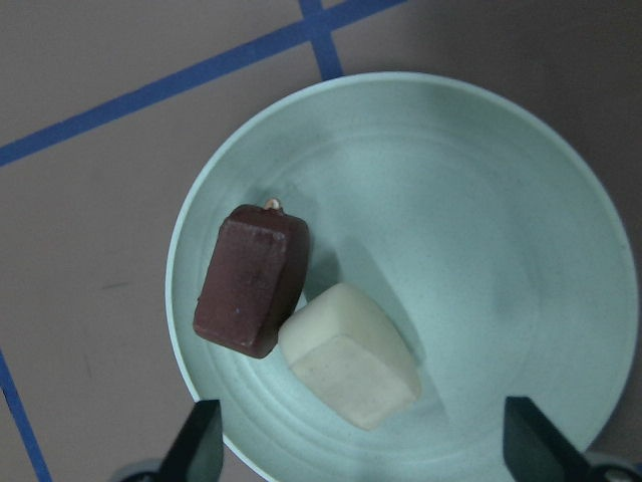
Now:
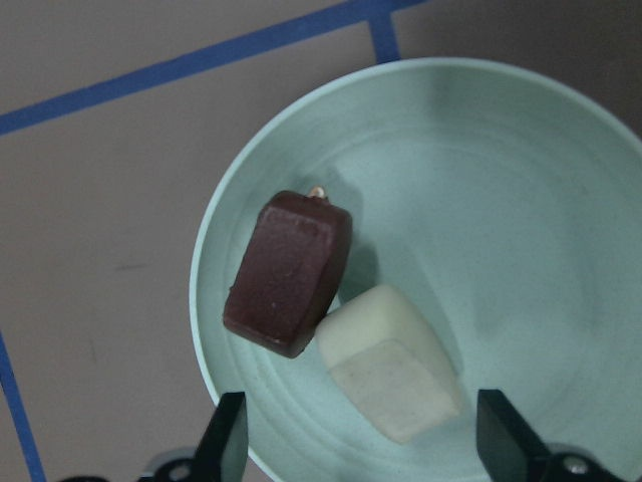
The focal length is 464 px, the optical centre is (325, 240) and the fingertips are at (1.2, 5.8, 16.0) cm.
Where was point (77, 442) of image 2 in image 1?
[81, 452]
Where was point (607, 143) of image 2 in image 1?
[531, 139]
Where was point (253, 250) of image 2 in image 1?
[215, 262]
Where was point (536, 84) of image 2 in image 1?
[463, 91]
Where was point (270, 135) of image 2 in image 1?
[226, 154]
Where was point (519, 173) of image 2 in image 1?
[458, 171]
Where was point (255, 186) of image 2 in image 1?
[219, 202]
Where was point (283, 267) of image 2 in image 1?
[243, 276]
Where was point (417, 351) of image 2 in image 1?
[369, 343]
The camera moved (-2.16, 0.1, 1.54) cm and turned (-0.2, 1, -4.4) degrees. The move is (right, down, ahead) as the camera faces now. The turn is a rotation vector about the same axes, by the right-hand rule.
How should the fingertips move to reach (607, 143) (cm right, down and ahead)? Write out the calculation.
In image 1: (531, 139)
Lens distortion: small
Without the rotation = (531, 139) rotated by (0.2, -1, 4.4) degrees = (529, 154)
Shift in x = 529 - 607 = -78 px
Pixels from centre = 529 - 325 = 204 px
Depth = (focal length * move right - pixels from centre * move ahead) / shift = (464 * (-2.16) - 204 * 1.54) / (-78) = (-1002.24 - 314.16) / (-78) = -1316.4 / (-78) = 16.9 cm
Right of the camera = (x - centre x) * depth / focal length = (607 - 325) * 16.9 / 464 = 10.3 cm
Down from the camera = (y - centre y) * depth / focal length = (143 - 240) * 16.9 / 464 = -3.5 cm
From the fingertips = (right, down, depth) - fingertips = (10.3, -3.5, 16.9) - (1.2, 5.8, 16.0) = (9.1, -9.3, 0.9) cm
If I closed now, would that point be between the fingertips? no
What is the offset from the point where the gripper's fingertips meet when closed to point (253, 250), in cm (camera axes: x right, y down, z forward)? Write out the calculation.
In image 1: (215, 262)
Lens distortion: small
Without the rotation = (215, 262) rotated by (0.2, -1, 4.4) degrees = (205, 252)
Shift in x = 205 - 253 = -48 px
Pixels from centre = 205 - 325 = -120 px
Depth = (focal length * move right - pixels from centre * move ahead) / shift = (464 * (-2.16) - (-120) * 1.54) / (-48) = (-1002.24 - (-184.8)) / (-48) = -817.44 / (-48) = 17.0 cm
Right of the camera = (x - centre x) * depth / focal length = (253 - 325) * 17.0 / 464 = -2.6 cm
Down from the camera = (y - centre y) * depth / focal length = (250 - 240) * 17.0 / 464 = 0.4 cm
From the fingertips = (right, down, depth) - fingertips = (-2.6, 0.4, 17.0) - (1.2, 5.8, 16.0) = (-3.8, -5.4, 1.0) cm
If I closed now, would that point be between the fingertips? no
